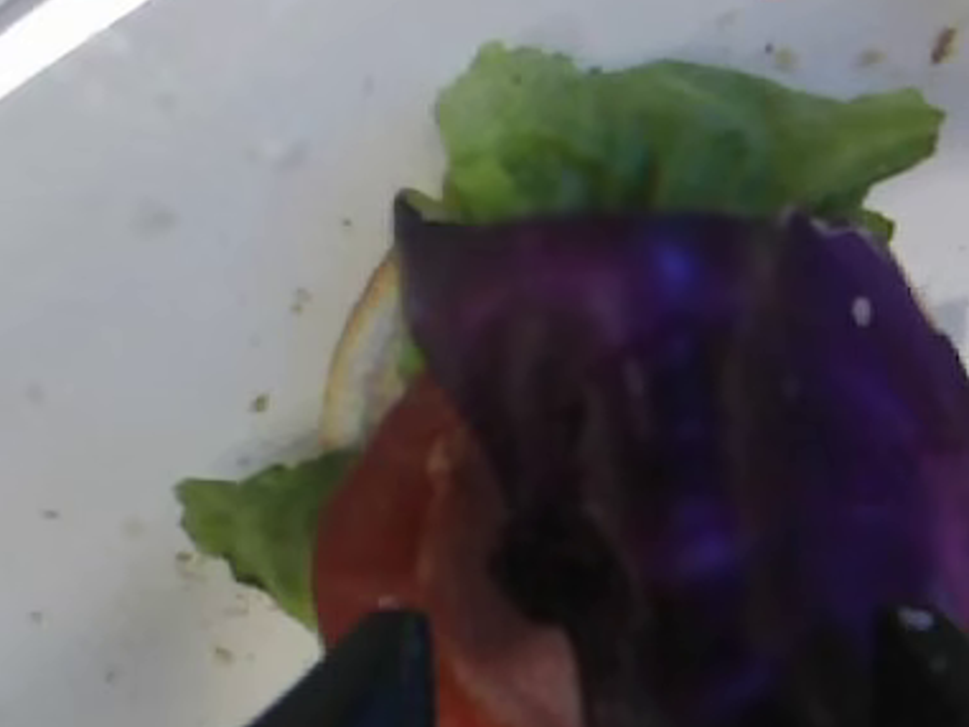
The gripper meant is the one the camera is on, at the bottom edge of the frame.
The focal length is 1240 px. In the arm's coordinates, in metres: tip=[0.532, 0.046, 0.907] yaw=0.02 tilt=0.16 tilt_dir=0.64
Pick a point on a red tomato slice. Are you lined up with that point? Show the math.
Red tomato slice: at (403, 540)
Where the gripper would land: (657, 700)
Gap right in the image ≈ -0.025 m
Gap up in the image ≈ 0.005 m
Image right, in the arm's axes = (cos(yaw), sin(yaw)) = (cos(0.02), sin(0.02)) = (1.000, 0.020)
Image up, in the arm's axes = (-sin(yaw), cos(yaw)) = (-0.020, 1.000)
Move = gap right · image right + gap up · image up = -0.025 · (1.000, 0.020) + 0.005 · (-0.020, 1.000) = (-0.025, 0.005) m
Target = tip + move = (0.532, 0.046) + (-0.025, 0.005) = (0.507, 0.051) m
Length of the move = √((-0.025)² + 0.005²) = 0.025 m
Lined up (within 0.02 m)? 0.025 ≥ 0.02, so no
